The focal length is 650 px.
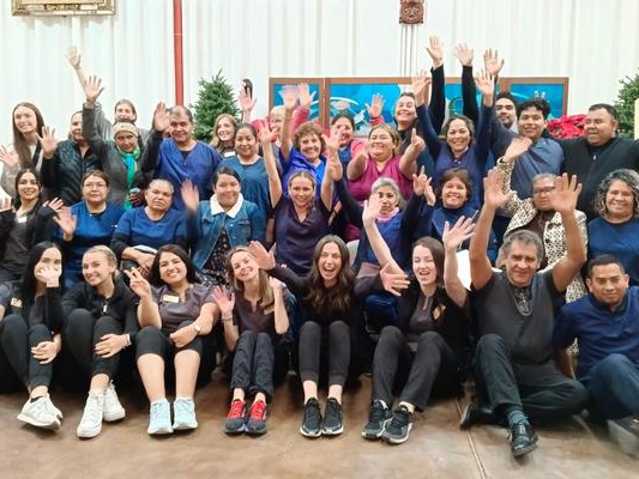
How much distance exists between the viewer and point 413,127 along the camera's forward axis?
420 cm

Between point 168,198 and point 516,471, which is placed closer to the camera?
point 516,471

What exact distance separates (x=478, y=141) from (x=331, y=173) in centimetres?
88

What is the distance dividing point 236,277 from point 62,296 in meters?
0.92

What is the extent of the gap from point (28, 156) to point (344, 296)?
2444mm

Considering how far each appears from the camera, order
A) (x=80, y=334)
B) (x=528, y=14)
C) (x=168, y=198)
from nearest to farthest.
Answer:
1. (x=80, y=334)
2. (x=168, y=198)
3. (x=528, y=14)

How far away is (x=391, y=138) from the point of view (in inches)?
153

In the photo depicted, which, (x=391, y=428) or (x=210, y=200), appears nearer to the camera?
(x=391, y=428)

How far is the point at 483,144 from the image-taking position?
12.1ft

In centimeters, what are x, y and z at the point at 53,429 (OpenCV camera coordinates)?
(-117, 83, 282)

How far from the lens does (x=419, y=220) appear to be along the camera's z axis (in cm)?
349

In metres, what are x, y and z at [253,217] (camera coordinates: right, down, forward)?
(-0.38, -0.13, 3.71)

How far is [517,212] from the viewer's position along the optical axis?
3.54m

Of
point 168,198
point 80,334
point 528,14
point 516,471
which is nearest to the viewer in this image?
point 516,471

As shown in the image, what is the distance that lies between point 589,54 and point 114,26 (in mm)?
5364

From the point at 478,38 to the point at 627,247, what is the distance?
4503mm

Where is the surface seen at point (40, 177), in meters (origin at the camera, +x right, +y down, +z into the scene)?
(-1.73, -0.38, 3.98)

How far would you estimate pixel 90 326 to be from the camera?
3.00 meters

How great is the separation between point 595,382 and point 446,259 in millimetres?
797

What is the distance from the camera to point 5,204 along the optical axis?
12.8 feet

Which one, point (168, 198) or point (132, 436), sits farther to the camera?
point (168, 198)

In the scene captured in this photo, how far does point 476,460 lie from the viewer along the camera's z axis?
2.56 m

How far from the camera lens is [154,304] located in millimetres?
3045
